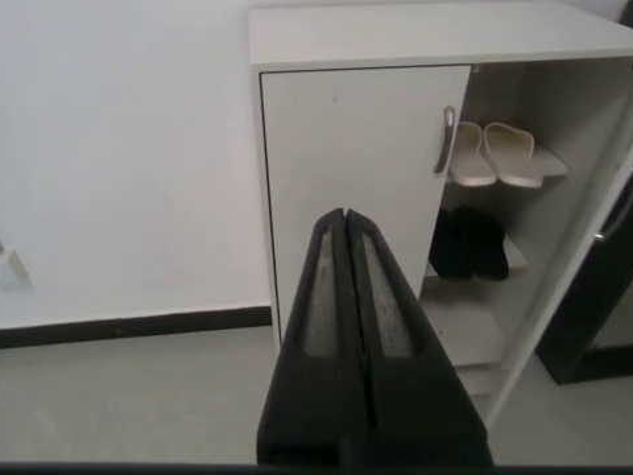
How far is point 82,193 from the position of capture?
779mm

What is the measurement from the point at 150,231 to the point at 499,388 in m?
0.789

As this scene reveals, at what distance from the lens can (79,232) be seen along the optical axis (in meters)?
0.834

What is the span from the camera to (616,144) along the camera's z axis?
1.853ft

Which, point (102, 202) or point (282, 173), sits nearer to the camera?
point (282, 173)

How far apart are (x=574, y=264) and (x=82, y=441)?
3.196 ft

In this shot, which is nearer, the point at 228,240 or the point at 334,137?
the point at 334,137

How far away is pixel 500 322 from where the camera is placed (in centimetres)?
89.3

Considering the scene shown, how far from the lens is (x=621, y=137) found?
55.5 cm

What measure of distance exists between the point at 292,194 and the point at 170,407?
24.98 inches

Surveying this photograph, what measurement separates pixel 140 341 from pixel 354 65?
847mm

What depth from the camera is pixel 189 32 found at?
25.32 inches

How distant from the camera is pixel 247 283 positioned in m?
0.984

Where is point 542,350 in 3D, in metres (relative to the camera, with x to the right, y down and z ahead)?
(0.517, 0.258, 0.980)

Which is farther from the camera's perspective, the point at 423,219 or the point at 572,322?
the point at 572,322

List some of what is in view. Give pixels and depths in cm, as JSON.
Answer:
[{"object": "cabinet", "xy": [365, 185], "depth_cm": 54.2}]

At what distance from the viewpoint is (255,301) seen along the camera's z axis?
1025 millimetres

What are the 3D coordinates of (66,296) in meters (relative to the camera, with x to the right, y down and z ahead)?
(-0.552, 0.129, 0.933)
